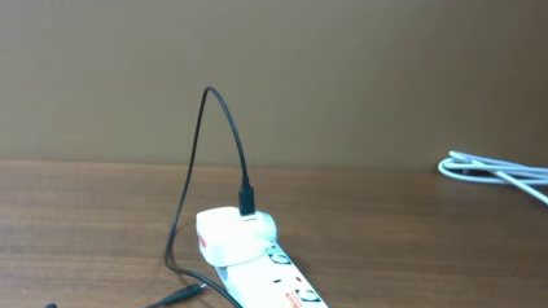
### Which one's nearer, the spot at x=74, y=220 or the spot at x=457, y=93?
spot at x=74, y=220

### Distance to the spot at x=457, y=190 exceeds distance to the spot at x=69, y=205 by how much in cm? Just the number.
9.9

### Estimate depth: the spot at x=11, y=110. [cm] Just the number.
59.3

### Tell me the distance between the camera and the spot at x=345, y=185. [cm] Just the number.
59.4

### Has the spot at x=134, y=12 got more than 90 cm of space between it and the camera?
No.

